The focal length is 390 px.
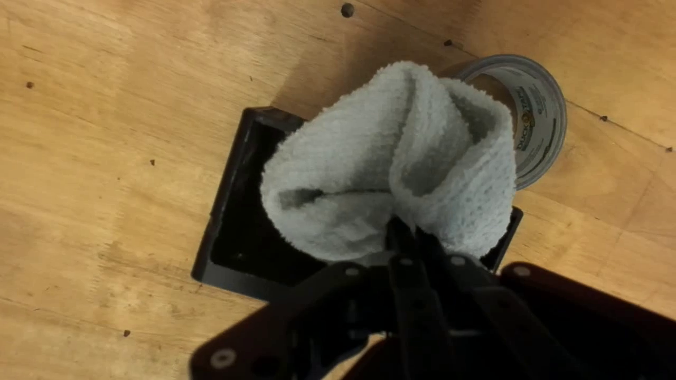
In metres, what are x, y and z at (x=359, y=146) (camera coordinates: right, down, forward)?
(0.008, -0.019, 0.161)

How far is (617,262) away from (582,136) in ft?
0.402

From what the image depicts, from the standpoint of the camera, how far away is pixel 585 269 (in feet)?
1.126

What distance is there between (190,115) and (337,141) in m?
0.165

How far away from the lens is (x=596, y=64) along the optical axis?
0.984ft

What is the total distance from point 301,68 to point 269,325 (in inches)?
8.75

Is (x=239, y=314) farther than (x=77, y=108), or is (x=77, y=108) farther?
(x=239, y=314)

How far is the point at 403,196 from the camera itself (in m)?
0.154

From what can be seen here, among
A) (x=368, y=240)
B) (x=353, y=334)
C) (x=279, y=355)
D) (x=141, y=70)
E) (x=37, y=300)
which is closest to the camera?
(x=279, y=355)

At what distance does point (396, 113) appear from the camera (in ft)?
0.517

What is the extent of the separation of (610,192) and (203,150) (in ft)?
1.096

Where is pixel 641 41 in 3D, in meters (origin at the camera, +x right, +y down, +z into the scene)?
(0.232, -0.116, 0.299)

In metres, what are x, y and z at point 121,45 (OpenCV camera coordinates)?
(-0.149, -0.101, 0.265)

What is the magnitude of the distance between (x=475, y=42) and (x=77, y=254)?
0.339 meters

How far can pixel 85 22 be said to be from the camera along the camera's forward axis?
0.854ft

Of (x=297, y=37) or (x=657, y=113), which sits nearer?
(x=297, y=37)

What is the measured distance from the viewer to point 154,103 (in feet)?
0.905

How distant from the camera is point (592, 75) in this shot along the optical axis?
0.302 m

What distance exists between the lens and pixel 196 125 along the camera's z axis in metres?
0.282

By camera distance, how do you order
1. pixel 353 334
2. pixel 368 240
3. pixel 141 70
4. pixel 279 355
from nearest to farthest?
1. pixel 279 355
2. pixel 353 334
3. pixel 368 240
4. pixel 141 70

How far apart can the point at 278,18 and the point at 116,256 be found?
0.216 metres

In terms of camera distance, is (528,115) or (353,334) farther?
(528,115)

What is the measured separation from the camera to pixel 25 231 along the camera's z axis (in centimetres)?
28.8
